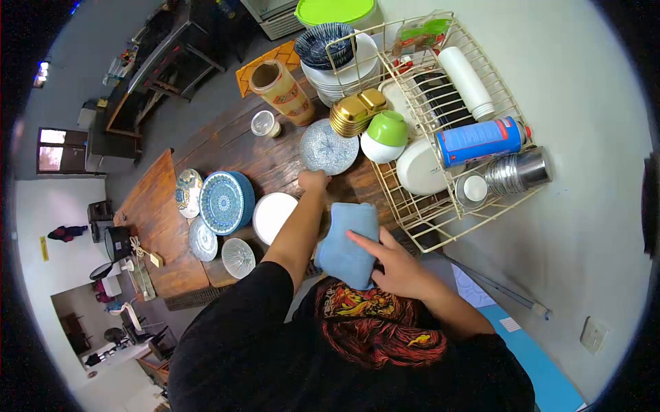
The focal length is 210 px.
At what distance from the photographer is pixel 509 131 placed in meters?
0.246

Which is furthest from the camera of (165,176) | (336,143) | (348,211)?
(165,176)

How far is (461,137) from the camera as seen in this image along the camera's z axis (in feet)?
0.940

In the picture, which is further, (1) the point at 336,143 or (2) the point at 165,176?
(2) the point at 165,176

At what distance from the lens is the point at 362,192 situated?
0.711 meters

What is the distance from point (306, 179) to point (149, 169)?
1.091m

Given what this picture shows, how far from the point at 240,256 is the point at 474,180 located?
0.826 m

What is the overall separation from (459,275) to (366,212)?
1456mm

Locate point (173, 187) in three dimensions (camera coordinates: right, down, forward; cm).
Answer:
(-86.3, -9.4, 87.7)

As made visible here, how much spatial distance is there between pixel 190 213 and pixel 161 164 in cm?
39.8

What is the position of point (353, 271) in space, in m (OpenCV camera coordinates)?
(0.031, 0.120, 0.368)

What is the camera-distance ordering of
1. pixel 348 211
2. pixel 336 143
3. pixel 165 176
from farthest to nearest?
pixel 165 176 > pixel 336 143 > pixel 348 211

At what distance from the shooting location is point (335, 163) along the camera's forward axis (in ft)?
2.312

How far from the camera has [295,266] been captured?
37.9 cm

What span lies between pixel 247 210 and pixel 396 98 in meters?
0.607

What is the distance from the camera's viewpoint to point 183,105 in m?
1.747

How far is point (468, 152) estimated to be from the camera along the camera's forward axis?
28.9cm

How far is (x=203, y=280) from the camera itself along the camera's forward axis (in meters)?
0.857

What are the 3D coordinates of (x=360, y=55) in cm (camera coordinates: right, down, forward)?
(6.3, -38.9, 44.9)

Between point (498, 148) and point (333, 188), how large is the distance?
0.548 meters

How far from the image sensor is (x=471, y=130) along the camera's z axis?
0.278 m
